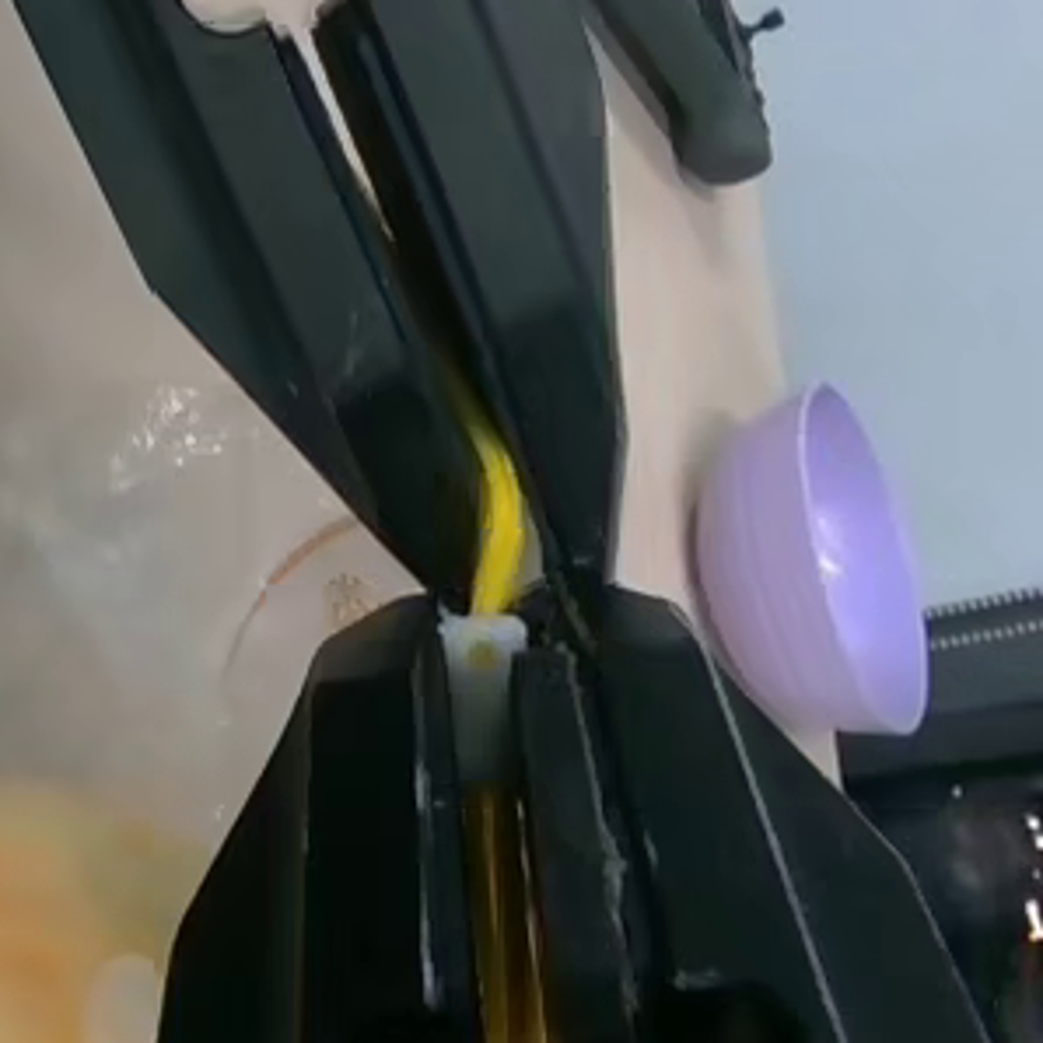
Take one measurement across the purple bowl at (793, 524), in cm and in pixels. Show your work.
Physical size ≈ 11.8 cm
Edge pixels: (763, 414), (849, 728)
Size in the image = sqrt((849 - 763)^2 + (728 - 414)^2) = 326 px
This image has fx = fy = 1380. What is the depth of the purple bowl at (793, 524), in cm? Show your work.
Distance from the camera = focal length * physical size / size in the image = 1380 * 11.8 / 326 = 50.0 cm
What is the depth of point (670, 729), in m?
0.07
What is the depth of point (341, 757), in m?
0.07
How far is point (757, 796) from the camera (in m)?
0.07
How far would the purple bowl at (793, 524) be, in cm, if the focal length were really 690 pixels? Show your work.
Distance from the camera = focal length * physical size / size in the image = 690 * 11.8 / 326 = 25.0 cm
